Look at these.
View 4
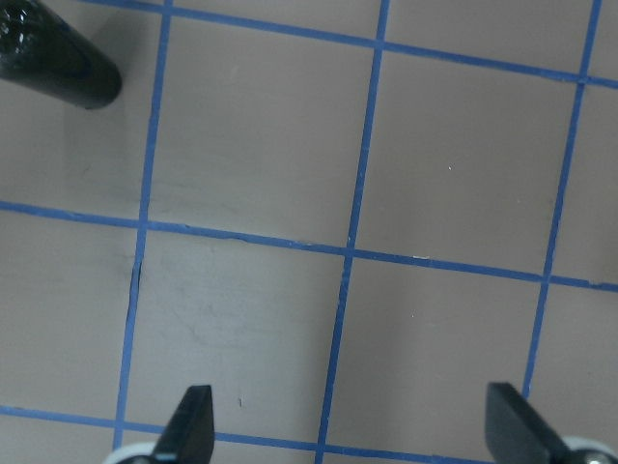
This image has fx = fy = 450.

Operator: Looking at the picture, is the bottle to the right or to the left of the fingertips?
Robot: Left.
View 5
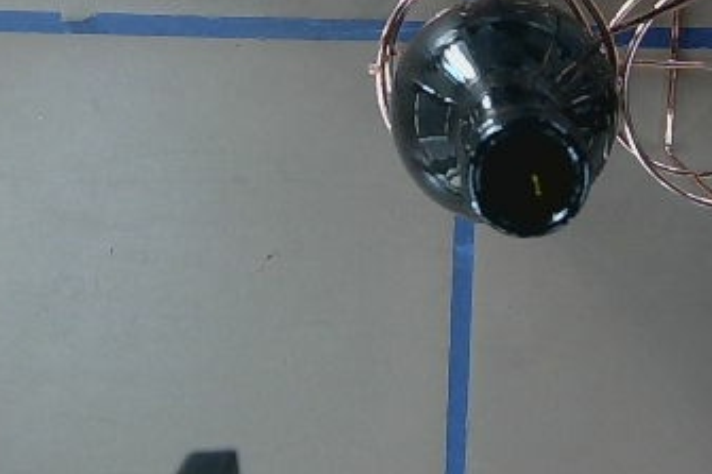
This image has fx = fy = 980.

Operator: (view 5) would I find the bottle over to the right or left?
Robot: Right.
